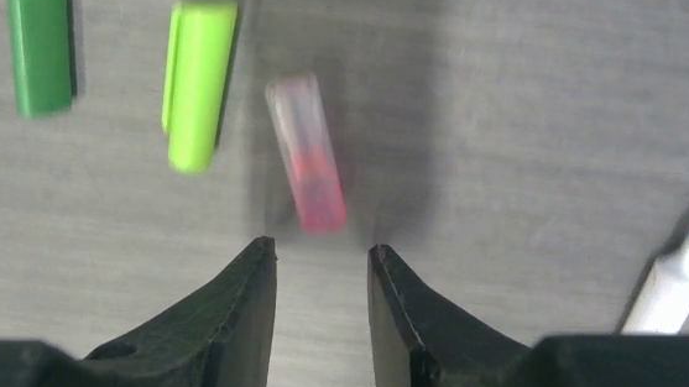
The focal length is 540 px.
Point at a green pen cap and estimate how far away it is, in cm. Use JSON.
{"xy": [203, 22], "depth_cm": 11.2}
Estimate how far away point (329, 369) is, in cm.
18.2
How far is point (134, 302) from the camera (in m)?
0.17
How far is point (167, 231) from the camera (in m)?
0.15
